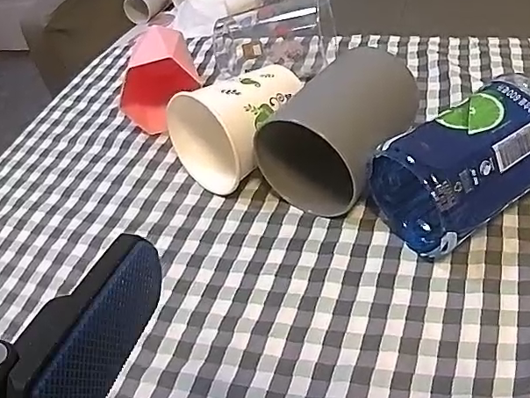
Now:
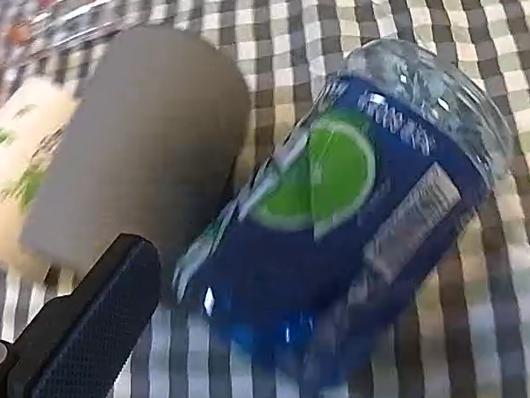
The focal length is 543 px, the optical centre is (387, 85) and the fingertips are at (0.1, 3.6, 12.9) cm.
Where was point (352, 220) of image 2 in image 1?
[488, 131]
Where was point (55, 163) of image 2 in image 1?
[282, 108]
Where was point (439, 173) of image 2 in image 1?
out of view
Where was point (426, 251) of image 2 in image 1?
[522, 170]
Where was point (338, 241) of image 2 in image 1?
[480, 138]
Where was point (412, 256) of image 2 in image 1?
[515, 164]
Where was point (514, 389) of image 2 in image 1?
out of view
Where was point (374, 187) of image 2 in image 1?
[502, 121]
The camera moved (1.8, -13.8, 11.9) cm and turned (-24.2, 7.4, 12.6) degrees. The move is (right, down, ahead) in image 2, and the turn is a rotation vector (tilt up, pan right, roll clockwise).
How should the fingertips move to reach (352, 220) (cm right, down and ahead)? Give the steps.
Same point in image 1: (488, 131)
Lens distortion: small
With the camera's turn undone = (488, 131) rotated by (24.2, -7.4, -12.6) degrees = (402, -120)
Disparity in y = -120 - 220 = -340 px
Pixels from centre = -120 - 85 = -205 px
Depth = (focal length * move down - pixels from centre * move ahead) / disparity = (543 * (-13.8) - (-205) * 11.9) / (-340) = (-7493.4 - (-2439.5)) / (-340) = -5053.9 / (-340) = 14.9 cm
Right of the camera = (x - centre x) * depth / focal length = (352 - 387) * 14.9 / 543 = -1.0 cm
Down from the camera = (y - centre y) * depth / focal length = (220 - 85) * 14.9 / 543 = 3.7 cm
From the fingertips = (right, down, depth) - fingertips = (-1.0, 3.7, 14.9) - (0.1, 3.6, 12.9) = (-1.1, 0.1, 2.0) cm
Between the fingers? no
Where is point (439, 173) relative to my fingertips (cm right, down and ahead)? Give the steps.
Same point in image 1: out of view, so can't triangulate
Depth by eye ~ 15.7 cm
Right of the camera = (x - centre x) * depth / focal length = (439 - 387) * 15.7 / 543 = 1.5 cm
Down from the camera = (y - centre y) * depth / focal length = (173 - 85) * 15.7 / 543 = 2.5 cm
From the fingertips = (right, down, depth) - fingertips = (1.5, 2.5, 15.7) - (0.1, 3.6, 12.9) = (1.4, -1.1, 2.8) cm
Between the fingers? no
